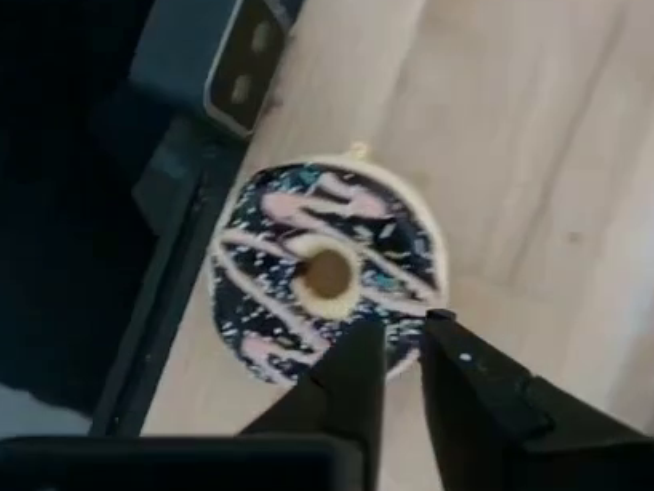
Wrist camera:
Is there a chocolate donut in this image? Yes
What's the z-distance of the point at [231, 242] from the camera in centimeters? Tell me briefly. 17.1 cm, roughly.
